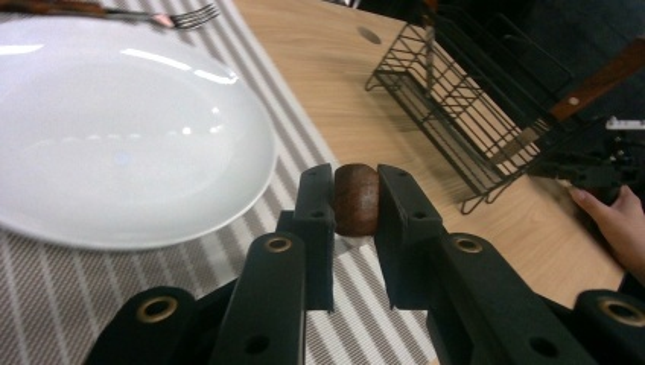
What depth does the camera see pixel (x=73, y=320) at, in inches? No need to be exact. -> 6 in.
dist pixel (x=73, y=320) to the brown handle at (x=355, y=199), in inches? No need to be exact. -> 6 in.
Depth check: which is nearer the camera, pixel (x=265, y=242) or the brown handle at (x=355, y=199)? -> Pixel (x=265, y=242).
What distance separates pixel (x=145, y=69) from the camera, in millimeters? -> 268 mm.
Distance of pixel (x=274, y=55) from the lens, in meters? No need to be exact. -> 0.39 m.
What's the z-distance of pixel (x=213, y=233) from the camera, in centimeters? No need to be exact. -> 22 cm.
